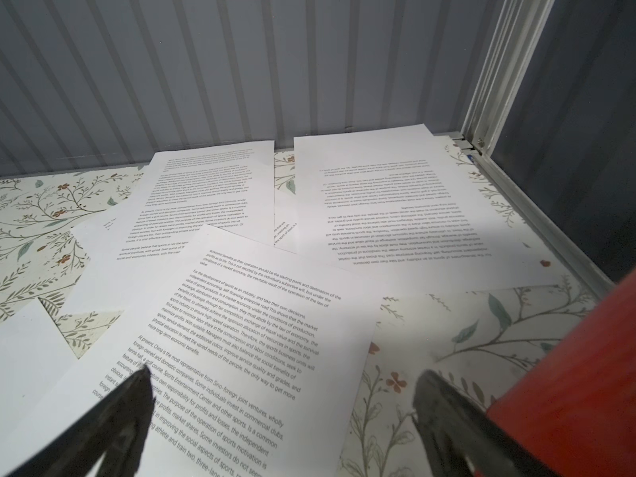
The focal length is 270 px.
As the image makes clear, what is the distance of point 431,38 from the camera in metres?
0.38

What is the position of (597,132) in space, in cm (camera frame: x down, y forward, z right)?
(-9.6, 29.4, 26.8)

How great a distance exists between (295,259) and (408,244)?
0.372ft

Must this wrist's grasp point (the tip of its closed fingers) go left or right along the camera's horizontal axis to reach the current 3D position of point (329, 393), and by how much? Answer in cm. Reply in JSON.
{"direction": "right", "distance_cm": 2.0}

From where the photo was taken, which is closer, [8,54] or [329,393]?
[329,393]

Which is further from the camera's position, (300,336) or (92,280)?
(92,280)

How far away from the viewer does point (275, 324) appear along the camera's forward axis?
8.71 inches

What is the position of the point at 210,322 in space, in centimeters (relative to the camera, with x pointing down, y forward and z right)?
(6.7, 22.3, -9.4)

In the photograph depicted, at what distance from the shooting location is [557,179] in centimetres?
34.2

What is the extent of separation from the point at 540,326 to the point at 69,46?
0.61 m

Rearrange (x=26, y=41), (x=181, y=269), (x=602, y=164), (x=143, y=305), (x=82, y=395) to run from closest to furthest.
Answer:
(x=82, y=395) < (x=143, y=305) < (x=181, y=269) < (x=602, y=164) < (x=26, y=41)

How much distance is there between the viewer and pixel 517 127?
398 millimetres

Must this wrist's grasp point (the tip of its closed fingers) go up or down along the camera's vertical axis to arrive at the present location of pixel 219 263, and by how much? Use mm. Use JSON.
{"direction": "up", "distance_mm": 25}

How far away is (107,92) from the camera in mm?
379

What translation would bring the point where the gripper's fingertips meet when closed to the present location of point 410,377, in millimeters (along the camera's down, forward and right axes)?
(41, 101, 74)

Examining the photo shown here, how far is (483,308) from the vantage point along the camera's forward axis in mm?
231

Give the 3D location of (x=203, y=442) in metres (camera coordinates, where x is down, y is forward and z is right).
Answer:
(0.123, 0.167, -0.074)

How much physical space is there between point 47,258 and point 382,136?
47.5 cm

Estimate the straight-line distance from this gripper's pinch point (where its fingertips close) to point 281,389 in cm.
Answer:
10.8

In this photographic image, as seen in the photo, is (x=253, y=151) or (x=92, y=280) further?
(x=253, y=151)

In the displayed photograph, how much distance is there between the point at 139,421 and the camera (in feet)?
0.26

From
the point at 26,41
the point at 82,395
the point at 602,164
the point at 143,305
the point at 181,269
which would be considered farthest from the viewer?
the point at 26,41

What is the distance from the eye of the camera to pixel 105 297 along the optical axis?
9.45 inches

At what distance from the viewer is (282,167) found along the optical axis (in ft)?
1.27

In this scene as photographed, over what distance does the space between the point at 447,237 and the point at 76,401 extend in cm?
34.2

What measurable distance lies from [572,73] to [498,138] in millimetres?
125

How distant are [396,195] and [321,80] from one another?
205mm
